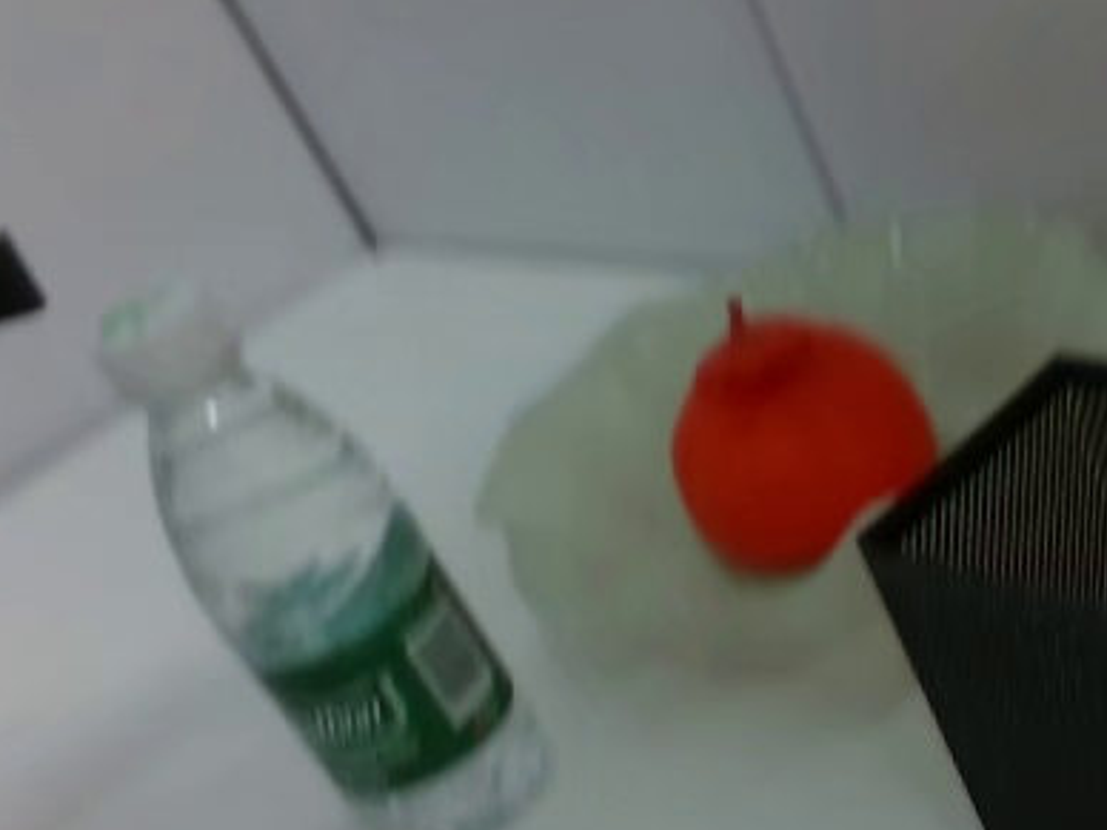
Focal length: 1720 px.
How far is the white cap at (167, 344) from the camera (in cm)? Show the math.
Physical size ≈ 3.1 cm
Edge pixels: (105, 375), (220, 318)
Size in the image = √((220 − 105)² + (375 − 318)²) = 128 px
Depth = focal length × physical size ÷ size in the image = 1720 × 3.1 ÷ 128 = 41.7 cm
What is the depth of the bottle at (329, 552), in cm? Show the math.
Physical size ≈ 5.8 cm
Edge pixels: (216, 628), (402, 504)
Size in the image = √((402 − 216)² + (628 − 504)²) = 224 px
Depth = focal length × physical size ÷ size in the image = 1720 × 5.8 ÷ 224 = 44.5 cm
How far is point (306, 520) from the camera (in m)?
0.453
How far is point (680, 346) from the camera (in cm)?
62.2
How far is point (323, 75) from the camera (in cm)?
92.4
